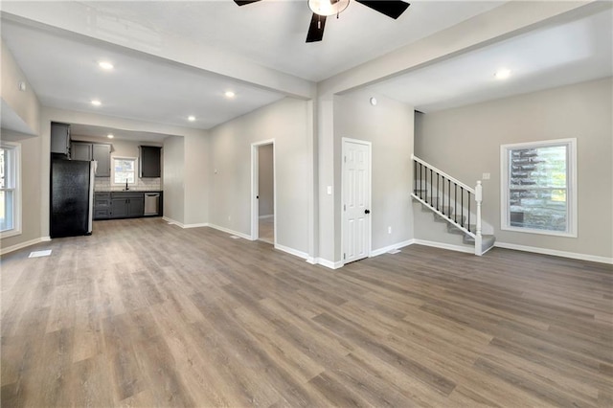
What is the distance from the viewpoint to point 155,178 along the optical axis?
34.0ft

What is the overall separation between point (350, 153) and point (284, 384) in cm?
340

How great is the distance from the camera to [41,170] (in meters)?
5.70

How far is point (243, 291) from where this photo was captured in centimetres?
317

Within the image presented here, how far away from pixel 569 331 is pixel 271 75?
13.9 ft

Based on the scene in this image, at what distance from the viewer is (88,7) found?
241 cm

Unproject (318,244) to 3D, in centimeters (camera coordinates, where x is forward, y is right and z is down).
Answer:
(434, 19, 66)

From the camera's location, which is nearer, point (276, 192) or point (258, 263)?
point (258, 263)

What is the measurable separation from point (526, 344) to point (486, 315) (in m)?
0.47

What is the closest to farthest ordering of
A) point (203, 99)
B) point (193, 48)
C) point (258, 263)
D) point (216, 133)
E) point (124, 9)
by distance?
1. point (124, 9)
2. point (193, 48)
3. point (258, 263)
4. point (203, 99)
5. point (216, 133)

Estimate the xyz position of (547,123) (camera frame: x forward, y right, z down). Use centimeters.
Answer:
(472, 425, -143)

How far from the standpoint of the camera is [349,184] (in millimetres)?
4340

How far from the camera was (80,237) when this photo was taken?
6266 mm

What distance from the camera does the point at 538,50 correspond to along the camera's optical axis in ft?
10.9

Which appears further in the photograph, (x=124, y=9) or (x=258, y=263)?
(x=258, y=263)

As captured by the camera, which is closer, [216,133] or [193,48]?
[193,48]

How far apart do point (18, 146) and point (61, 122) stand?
3.49ft

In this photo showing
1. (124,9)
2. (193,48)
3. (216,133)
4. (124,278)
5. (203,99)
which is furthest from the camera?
(216,133)

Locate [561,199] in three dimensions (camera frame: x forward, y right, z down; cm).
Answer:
(472, 450, -8)

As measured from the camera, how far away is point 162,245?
5.47m

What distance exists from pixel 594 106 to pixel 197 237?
25.8 feet

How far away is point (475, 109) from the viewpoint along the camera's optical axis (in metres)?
5.47

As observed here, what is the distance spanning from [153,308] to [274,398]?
1770 mm
